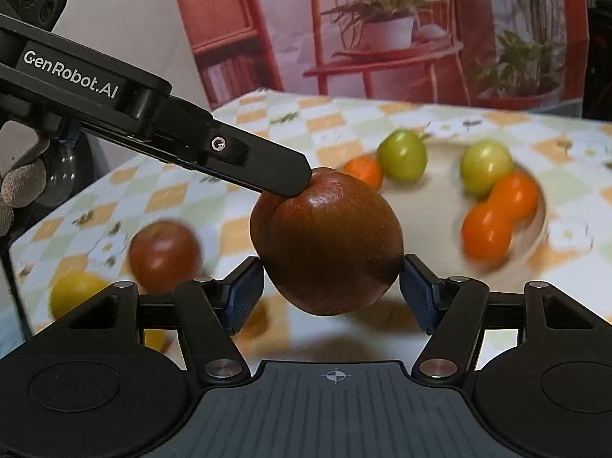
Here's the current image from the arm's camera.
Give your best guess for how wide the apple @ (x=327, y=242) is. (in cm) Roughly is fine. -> roughly 5cm
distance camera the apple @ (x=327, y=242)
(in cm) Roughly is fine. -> roughly 12cm
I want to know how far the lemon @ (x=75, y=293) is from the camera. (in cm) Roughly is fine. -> roughly 22cm
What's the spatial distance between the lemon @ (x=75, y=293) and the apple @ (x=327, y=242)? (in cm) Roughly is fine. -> roughly 23cm
